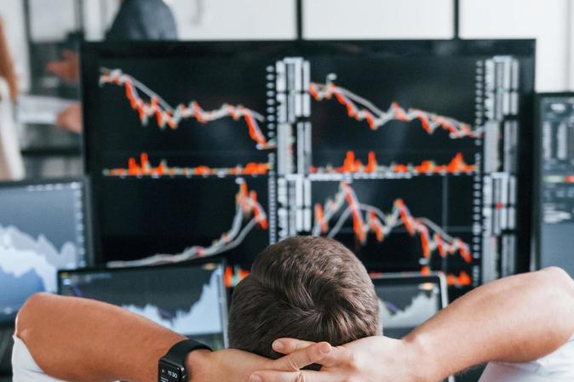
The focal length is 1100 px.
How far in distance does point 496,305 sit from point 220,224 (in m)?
1.12

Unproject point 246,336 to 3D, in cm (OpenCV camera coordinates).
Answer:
(-4, 13, 98)

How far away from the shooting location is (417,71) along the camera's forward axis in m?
2.12

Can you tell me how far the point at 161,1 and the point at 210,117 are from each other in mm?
1703

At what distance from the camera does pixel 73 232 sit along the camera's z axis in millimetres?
2137

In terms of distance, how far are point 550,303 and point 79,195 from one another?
1.23 m

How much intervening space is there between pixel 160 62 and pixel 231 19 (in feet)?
6.55

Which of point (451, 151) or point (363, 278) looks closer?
point (363, 278)

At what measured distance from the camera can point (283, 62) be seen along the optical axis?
2.13 meters

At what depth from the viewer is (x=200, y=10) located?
4103 millimetres

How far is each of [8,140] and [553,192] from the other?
2462mm

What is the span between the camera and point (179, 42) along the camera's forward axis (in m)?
2.12

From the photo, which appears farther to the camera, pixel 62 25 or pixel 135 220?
pixel 62 25

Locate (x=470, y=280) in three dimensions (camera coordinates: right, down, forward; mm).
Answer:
(367, 179, 2189)

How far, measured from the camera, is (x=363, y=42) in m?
2.13

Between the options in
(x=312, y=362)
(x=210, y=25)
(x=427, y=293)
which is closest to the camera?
(x=312, y=362)

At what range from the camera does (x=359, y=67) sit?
2133mm

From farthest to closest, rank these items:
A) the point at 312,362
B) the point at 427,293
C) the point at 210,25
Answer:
the point at 210,25 > the point at 427,293 > the point at 312,362

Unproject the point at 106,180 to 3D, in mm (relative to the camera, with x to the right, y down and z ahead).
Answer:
(-357, -20, 2171)

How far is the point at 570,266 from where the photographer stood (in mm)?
2107

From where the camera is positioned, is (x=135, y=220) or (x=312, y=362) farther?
(x=135, y=220)

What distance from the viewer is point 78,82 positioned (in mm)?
2176

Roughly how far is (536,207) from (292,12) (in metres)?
2.13
